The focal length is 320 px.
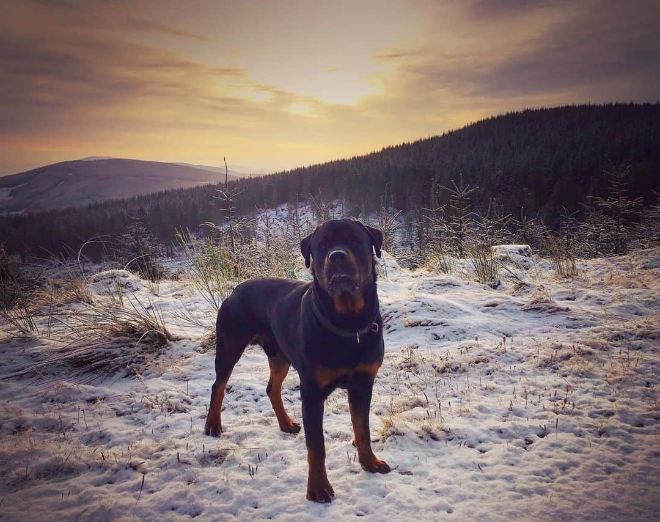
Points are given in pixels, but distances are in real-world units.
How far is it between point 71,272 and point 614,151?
6957 centimetres

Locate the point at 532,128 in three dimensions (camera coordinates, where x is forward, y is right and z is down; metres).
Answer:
(74.75, 48.04, -31.38)

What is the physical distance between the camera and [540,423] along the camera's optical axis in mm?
2465

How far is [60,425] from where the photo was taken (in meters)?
2.72

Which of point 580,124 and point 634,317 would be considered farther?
point 580,124

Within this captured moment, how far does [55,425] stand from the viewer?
2.73 meters

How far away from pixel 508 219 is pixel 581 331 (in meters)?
5.64

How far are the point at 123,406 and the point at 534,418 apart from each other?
369 centimetres

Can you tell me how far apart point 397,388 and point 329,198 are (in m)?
56.1

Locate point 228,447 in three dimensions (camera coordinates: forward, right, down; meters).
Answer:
(2.52, -0.81, 1.49)

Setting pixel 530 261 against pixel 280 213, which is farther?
pixel 280 213

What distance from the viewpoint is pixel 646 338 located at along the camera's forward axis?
11.3ft

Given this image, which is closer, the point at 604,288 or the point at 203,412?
the point at 203,412

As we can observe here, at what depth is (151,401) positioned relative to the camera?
3.06 meters

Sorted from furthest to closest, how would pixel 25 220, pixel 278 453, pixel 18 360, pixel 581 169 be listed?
pixel 25 220
pixel 581 169
pixel 18 360
pixel 278 453

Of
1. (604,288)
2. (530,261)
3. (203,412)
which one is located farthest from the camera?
(530,261)

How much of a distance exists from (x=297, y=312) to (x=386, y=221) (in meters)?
7.94

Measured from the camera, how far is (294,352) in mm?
2332

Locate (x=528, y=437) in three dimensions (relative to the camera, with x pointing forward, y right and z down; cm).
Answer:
(237, 149, 132)

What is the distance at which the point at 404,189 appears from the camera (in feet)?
169

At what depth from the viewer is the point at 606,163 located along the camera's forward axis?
44.7 meters

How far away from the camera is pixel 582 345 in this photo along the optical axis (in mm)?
3463

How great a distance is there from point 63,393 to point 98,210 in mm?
89896
